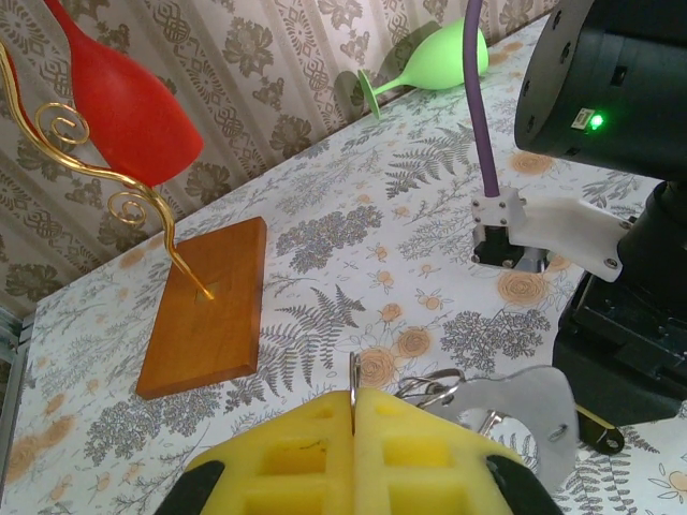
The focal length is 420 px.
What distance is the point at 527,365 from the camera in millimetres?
315

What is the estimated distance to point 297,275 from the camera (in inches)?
18.10

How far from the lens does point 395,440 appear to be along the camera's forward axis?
0.233 feet

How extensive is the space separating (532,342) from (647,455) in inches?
3.86

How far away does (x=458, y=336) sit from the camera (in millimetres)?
349

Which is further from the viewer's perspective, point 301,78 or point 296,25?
point 301,78

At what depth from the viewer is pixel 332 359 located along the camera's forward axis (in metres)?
0.373

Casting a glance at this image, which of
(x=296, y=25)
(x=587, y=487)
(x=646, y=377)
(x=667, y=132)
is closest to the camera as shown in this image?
(x=667, y=132)

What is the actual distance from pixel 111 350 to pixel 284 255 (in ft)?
0.742

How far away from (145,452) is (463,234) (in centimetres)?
36.1

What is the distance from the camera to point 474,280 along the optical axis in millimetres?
381

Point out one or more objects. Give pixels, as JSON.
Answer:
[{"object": "keyring", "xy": [353, 376]}]

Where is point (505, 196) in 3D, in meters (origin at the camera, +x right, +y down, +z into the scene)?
(0.077, -0.030, 0.203)

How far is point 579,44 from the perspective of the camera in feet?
0.427

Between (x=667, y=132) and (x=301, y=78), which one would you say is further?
(x=301, y=78)

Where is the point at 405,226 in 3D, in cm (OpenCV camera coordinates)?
(6.3, -3.4, 45.6)

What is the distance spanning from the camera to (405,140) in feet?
1.868

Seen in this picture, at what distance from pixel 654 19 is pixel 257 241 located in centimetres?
42.3
